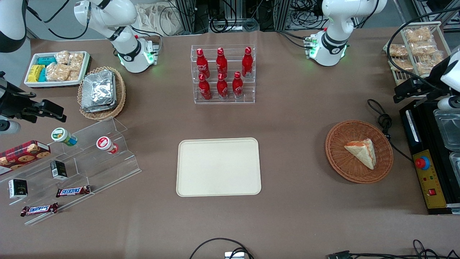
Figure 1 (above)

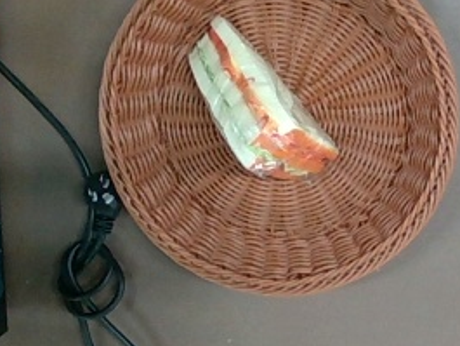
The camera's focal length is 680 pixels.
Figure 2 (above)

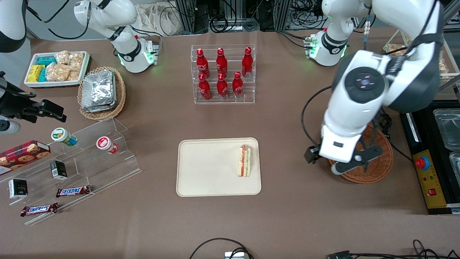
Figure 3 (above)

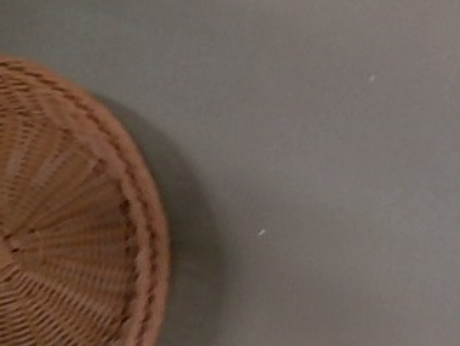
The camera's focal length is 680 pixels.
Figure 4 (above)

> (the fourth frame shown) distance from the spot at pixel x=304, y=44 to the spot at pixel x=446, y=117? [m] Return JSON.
{"estimate_m": 0.120}
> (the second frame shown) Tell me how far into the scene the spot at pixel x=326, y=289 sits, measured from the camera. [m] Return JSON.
{"estimate_m": 0.568}
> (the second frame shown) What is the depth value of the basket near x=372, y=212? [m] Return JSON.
{"estimate_m": 0.582}
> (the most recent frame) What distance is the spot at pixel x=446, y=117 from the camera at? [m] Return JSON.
{"estimate_m": 0.480}
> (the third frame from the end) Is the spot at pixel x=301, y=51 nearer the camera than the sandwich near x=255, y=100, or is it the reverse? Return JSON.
{"estimate": "sandwich near x=255, y=100"}
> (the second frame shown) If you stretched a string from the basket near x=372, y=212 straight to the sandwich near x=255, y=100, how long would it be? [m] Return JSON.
{"estimate_m": 0.161}
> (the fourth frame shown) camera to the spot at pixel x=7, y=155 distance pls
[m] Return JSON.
{"estimate_m": 0.544}
